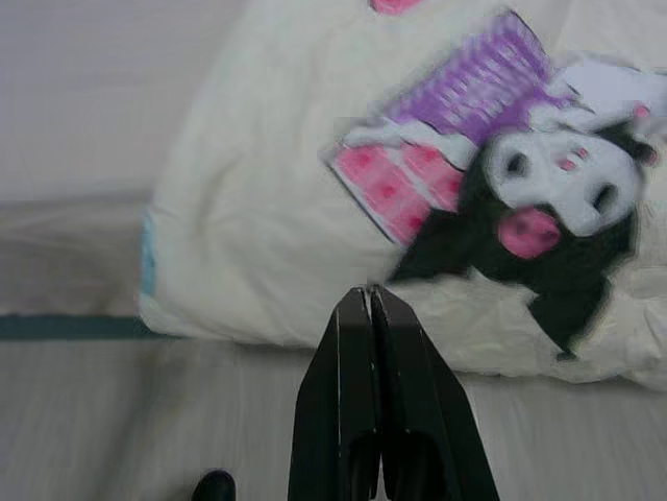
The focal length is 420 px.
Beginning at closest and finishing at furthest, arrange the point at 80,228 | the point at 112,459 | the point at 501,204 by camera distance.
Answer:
the point at 501,204 → the point at 80,228 → the point at 112,459

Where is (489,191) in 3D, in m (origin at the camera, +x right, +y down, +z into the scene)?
(0.117, -0.041, 0.321)

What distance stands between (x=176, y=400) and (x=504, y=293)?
0.663 m

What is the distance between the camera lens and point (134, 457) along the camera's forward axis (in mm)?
772

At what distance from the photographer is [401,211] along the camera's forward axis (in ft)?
1.077

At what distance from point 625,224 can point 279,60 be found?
1.014ft

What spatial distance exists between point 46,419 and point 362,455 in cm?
98.0

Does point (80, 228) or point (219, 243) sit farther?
point (80, 228)

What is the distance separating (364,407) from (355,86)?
312mm

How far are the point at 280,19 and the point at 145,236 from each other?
22.4 centimetres

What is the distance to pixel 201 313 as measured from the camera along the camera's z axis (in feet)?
1.241

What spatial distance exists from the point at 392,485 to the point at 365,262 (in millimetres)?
279

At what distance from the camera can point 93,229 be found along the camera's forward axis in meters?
0.449

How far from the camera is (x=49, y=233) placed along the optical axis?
1.529ft

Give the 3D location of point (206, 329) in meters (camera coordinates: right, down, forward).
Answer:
(-0.113, 0.074, 0.383)

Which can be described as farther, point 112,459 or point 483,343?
point 112,459

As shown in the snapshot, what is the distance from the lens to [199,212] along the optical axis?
13.79 inches

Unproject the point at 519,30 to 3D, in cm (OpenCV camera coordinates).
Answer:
(15.1, -17.5, 34.8)

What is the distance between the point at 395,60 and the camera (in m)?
0.344

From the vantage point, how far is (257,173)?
341 millimetres

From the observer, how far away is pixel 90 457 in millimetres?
786

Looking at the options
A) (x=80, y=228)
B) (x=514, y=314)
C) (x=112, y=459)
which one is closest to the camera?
(x=514, y=314)

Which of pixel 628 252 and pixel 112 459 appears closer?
pixel 628 252
